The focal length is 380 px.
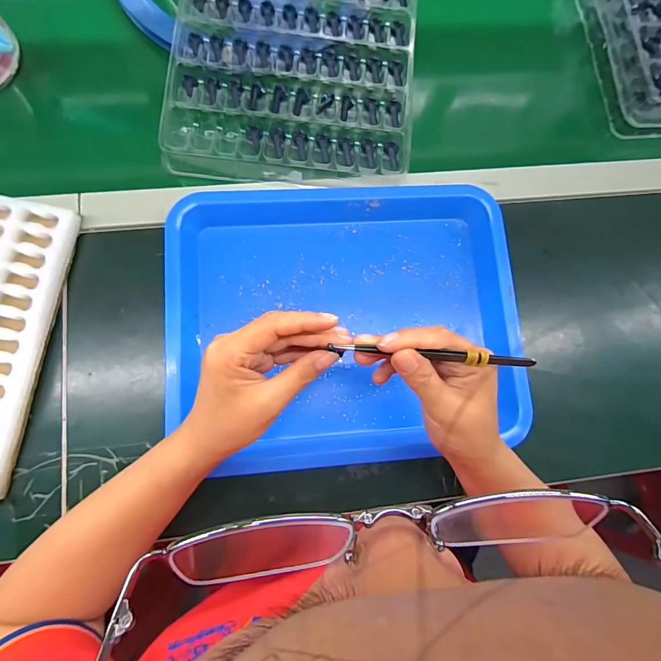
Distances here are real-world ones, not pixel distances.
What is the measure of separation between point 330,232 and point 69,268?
262 mm

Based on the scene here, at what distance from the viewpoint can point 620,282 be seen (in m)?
0.419

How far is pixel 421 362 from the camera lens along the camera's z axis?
0.251 metres

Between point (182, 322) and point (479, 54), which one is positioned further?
point (479, 54)

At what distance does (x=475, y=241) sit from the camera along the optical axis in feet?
1.314

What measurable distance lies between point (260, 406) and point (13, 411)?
0.246 meters

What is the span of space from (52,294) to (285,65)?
0.331 m

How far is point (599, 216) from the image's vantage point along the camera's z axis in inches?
17.83

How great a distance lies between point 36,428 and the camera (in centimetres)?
36.0

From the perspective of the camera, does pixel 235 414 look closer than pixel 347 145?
Yes

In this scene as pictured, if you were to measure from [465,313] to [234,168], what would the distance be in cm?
28.3

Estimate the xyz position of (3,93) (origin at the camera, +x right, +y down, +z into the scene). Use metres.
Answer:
(-0.365, -0.264, 0.428)

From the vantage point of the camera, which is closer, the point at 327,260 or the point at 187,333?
the point at 187,333

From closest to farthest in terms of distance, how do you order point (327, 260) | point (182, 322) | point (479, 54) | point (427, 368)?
1. point (427, 368)
2. point (182, 322)
3. point (327, 260)
4. point (479, 54)

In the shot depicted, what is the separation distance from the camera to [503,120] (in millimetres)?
961

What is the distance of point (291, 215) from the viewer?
39.4 cm

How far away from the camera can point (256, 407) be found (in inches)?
10.20

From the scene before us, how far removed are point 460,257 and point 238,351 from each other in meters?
0.270

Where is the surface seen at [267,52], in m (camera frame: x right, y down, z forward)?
(-0.067, -0.295, 0.407)

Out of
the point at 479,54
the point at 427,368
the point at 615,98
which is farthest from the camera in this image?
the point at 479,54

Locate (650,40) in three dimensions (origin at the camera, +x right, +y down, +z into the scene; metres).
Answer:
(0.369, -0.335, 0.442)

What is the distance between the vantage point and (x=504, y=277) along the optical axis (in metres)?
0.379

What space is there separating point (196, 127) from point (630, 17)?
0.508 meters
